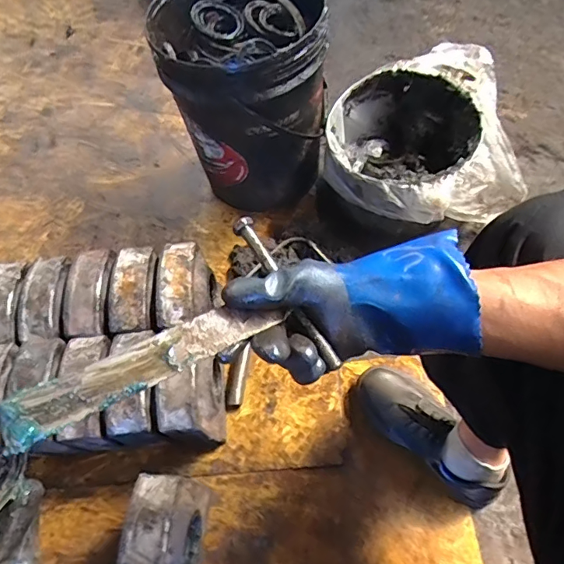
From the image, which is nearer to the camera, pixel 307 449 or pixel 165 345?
pixel 165 345

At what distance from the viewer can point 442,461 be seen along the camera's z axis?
72.8 cm

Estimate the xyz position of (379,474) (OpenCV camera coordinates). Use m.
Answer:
(0.170, 0.337, 0.815)

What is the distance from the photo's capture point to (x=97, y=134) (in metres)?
1.30

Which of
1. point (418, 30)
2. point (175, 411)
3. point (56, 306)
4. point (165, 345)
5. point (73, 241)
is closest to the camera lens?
point (165, 345)

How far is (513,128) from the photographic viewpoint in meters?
1.48

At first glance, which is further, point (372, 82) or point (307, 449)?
point (372, 82)

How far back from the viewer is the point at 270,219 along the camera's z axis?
43.58 inches

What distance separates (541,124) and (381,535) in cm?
133.7

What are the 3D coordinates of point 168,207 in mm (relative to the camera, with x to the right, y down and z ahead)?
(-276, -181, 1156)

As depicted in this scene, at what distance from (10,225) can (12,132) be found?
1.119 ft

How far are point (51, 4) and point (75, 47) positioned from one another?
0.29 metres

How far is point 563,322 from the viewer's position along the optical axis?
361 millimetres

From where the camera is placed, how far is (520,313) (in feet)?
1.22

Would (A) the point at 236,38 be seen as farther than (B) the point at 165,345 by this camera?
Yes

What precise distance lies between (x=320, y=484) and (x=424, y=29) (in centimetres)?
202.9

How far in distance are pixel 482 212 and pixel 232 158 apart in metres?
0.55

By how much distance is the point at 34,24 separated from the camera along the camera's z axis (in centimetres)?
157.4

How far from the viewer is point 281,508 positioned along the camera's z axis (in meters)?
0.80

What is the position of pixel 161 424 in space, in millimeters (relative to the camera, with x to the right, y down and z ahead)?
(-183, 216, 712)

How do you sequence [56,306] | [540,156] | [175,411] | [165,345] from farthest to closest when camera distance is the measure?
[540,156]
[56,306]
[175,411]
[165,345]

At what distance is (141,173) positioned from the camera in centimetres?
122.2

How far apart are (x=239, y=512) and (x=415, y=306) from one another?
0.60 m
